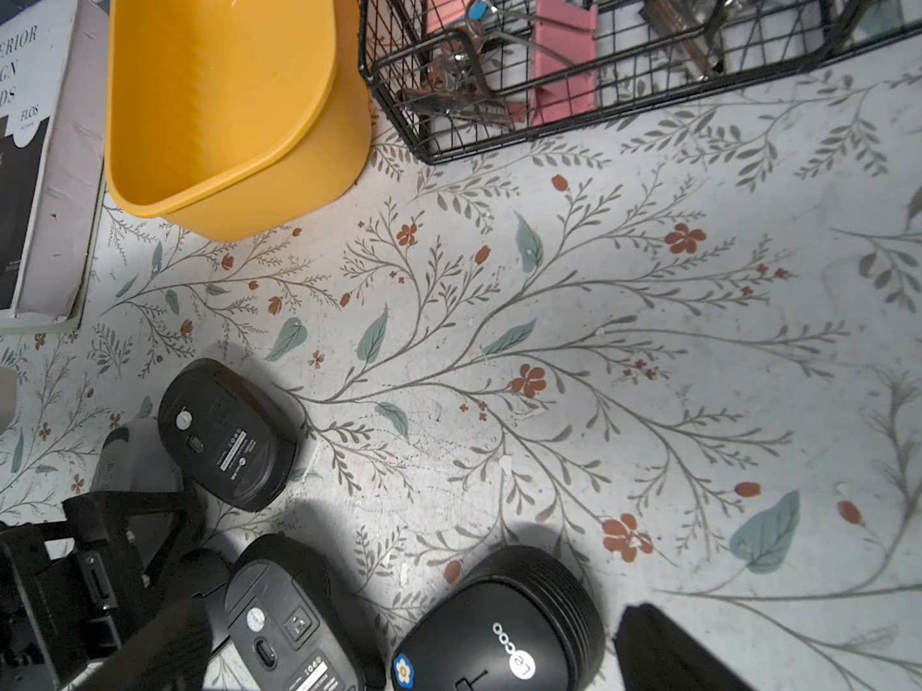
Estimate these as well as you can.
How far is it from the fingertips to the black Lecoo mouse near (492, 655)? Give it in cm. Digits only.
9.9
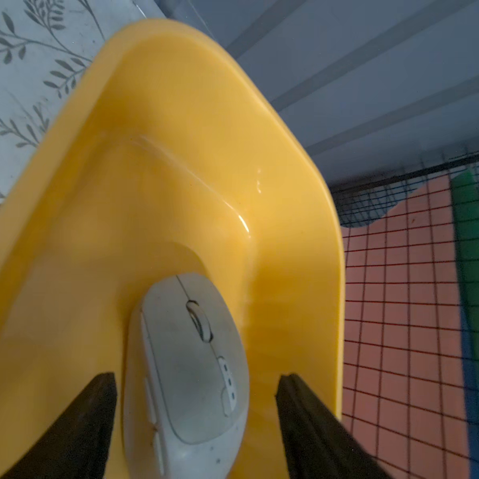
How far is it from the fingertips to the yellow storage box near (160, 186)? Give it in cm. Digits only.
9.6
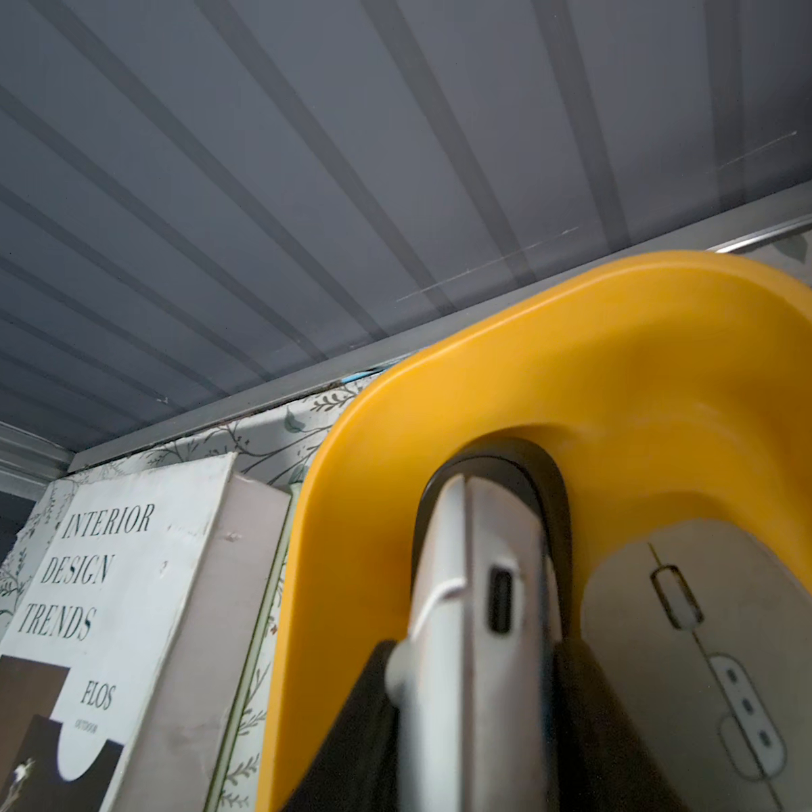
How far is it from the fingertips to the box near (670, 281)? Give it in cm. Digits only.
10.8
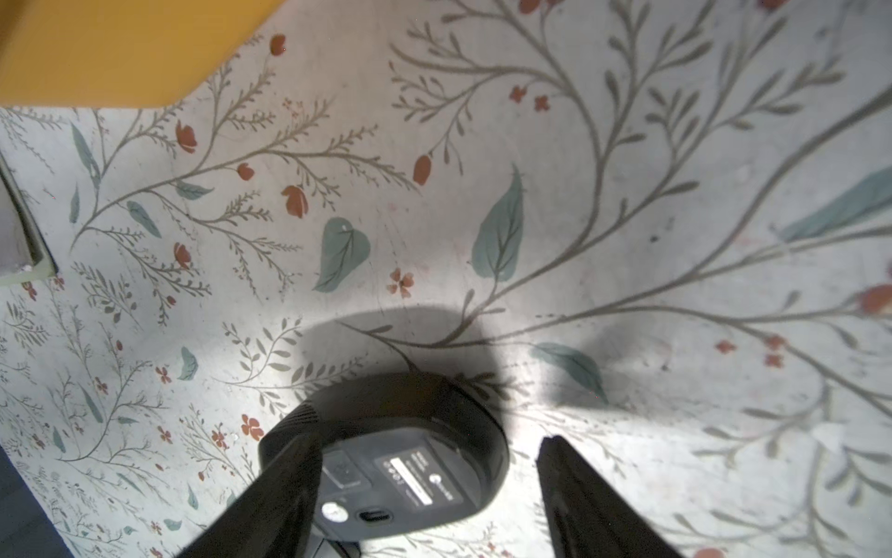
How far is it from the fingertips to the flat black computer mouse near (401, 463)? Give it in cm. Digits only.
1.7
